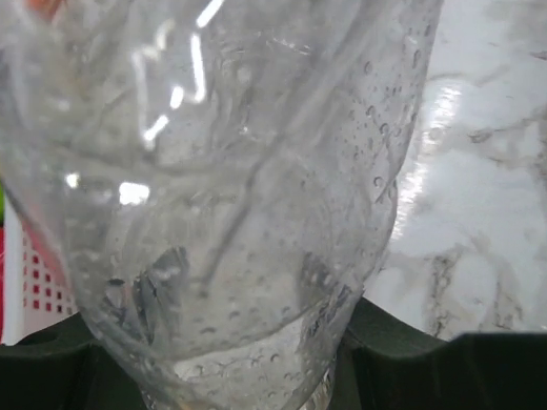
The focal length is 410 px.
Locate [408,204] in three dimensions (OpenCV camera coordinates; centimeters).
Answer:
(9.2, 0.0, 28.4)

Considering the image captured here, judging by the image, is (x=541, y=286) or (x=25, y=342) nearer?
(x=25, y=342)

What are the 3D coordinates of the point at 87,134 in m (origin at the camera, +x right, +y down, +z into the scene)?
(-0.166, -0.064, 0.363)

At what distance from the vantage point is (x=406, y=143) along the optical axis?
0.30 m

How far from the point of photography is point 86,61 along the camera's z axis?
38.3 cm

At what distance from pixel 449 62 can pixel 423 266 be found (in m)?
0.15

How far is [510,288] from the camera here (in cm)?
25.0

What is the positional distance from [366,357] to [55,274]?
302 mm

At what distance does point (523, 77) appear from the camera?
0.928ft

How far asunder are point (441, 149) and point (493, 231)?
0.07m

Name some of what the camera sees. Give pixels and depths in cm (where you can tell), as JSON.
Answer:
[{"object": "marble table", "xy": [510, 162], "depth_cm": 27.0}, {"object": "clear bottle", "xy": [217, 216]}]

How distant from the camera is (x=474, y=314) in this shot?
252 millimetres

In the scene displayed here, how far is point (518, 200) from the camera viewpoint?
26.2 centimetres

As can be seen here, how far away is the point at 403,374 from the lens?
0.04 metres

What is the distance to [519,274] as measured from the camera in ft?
0.82

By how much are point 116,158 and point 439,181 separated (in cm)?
26.1

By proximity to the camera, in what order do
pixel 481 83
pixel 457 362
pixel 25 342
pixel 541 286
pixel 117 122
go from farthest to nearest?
1. pixel 117 122
2. pixel 481 83
3. pixel 541 286
4. pixel 25 342
5. pixel 457 362

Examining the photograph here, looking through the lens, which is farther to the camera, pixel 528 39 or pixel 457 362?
pixel 528 39
